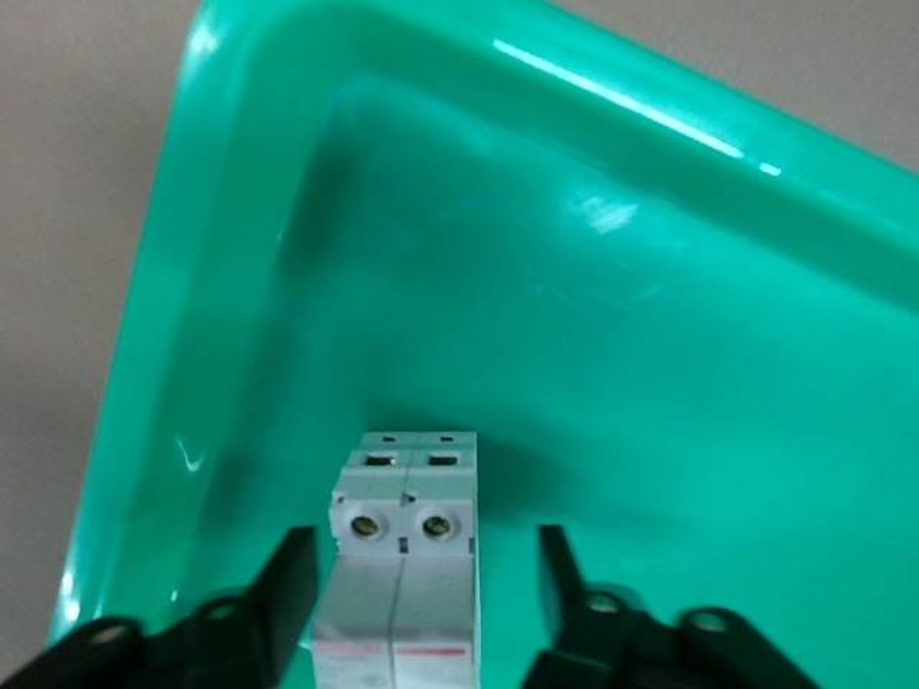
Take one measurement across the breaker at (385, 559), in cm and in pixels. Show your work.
Actual size ~ 3.4 cm
Edges: (336, 559), (476, 559)
Size in the image = 476 - 336 = 140 px
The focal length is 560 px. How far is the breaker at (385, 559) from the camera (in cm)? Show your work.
Distance from the camera = focal length * actual size / size in the image = 560 * 3.4 / 140 = 13.6 cm
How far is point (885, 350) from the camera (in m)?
0.160
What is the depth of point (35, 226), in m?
0.161
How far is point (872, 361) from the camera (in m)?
0.161
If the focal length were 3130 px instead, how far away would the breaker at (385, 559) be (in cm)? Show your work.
Distance from the camera = focal length * actual size / size in the image = 3130 * 3.4 / 140 = 76.0 cm
